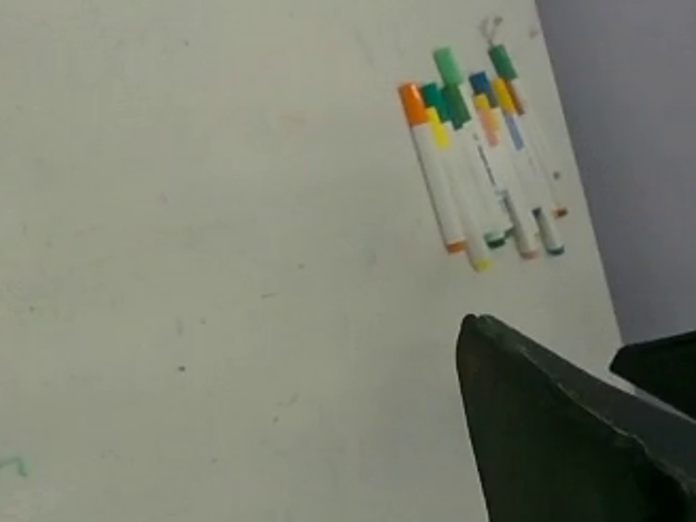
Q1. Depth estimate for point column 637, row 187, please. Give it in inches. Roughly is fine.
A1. Around 30 in.

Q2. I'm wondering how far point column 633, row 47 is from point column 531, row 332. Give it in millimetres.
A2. Around 290 mm.

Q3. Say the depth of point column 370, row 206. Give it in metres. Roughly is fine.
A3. Around 0.54 m.

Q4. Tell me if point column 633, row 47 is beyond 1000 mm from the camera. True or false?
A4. False.

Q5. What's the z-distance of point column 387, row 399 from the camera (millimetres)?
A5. Around 517 mm.

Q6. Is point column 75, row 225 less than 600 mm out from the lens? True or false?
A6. True.

